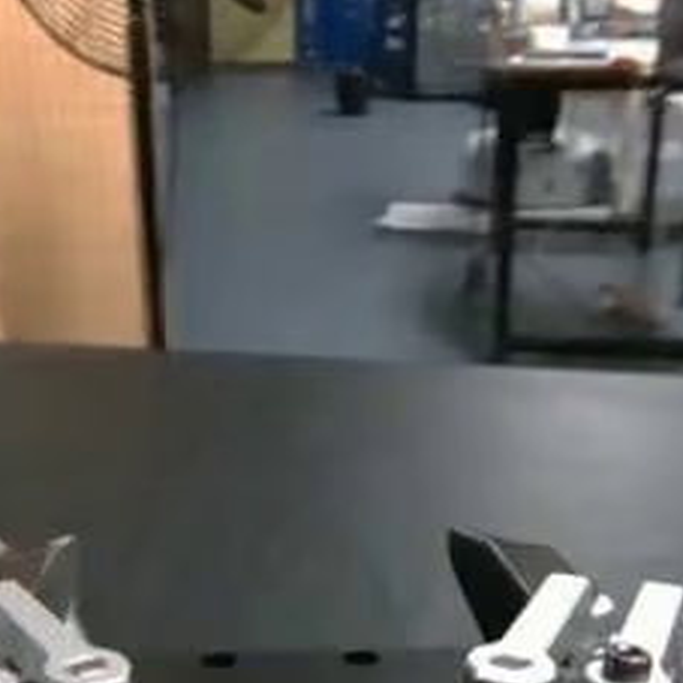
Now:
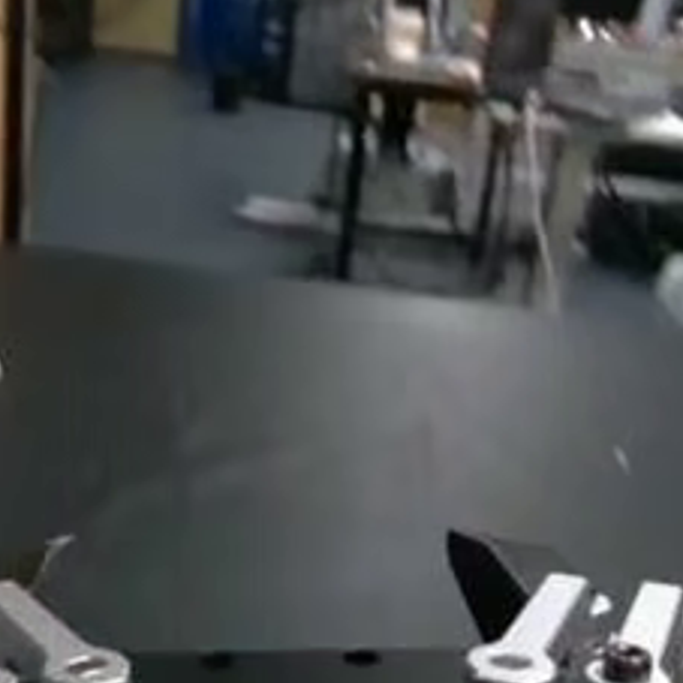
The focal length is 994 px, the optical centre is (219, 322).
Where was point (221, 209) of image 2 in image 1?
[362, 221]
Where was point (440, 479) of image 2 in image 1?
out of view
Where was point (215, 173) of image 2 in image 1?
[351, 182]
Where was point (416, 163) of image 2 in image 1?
[567, 150]
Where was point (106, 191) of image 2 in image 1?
[243, 213]
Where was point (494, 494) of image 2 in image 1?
out of view
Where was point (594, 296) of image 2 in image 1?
out of view
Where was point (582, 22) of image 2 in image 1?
out of view
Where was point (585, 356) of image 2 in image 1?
out of view
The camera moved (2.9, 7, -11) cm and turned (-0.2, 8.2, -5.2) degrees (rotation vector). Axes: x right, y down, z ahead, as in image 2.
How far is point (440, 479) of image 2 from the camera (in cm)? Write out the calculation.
In image 1: out of view, so can't triangulate
Estimated depth ≈ 49.2 cm
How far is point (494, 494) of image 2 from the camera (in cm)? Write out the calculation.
In image 1: out of view, so can't triangulate
Estimated depth ≈ 48.5 cm
